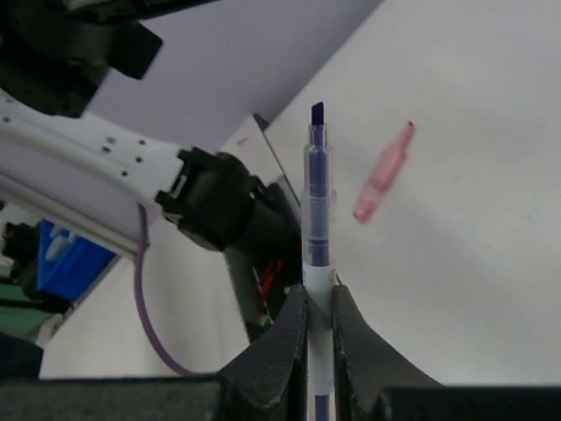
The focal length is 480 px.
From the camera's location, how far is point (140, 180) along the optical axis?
17.98 inches

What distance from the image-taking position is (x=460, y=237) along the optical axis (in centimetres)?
38.5

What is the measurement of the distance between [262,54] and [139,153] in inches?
13.24

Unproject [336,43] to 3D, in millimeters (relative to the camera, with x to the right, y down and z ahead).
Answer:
(87, -257, 741)

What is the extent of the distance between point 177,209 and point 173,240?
0.33 m

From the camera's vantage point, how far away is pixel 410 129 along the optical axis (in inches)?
19.43

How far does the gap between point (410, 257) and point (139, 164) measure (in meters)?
0.26

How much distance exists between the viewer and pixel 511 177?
37.7 cm

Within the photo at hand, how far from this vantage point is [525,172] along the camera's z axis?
37.0 cm

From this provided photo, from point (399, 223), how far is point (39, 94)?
12.00 inches

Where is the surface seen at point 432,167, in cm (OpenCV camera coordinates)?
(14.5, -4.1, 44.7)

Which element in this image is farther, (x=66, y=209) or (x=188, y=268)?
(x=66, y=209)

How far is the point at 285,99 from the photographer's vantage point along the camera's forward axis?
2.545 feet

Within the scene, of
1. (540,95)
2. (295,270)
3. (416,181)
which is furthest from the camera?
(295,270)

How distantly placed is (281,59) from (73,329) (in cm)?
60.3

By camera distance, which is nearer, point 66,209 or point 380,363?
point 380,363

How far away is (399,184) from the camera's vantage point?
18.45 inches

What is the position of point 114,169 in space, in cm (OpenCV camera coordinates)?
(-15.0, -3.7, 45.5)

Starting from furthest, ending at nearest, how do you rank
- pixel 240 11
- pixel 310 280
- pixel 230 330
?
1. pixel 240 11
2. pixel 230 330
3. pixel 310 280

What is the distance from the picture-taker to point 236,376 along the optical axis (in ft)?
0.27

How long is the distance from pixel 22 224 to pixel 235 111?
3.346ft

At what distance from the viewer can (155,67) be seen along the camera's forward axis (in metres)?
0.70
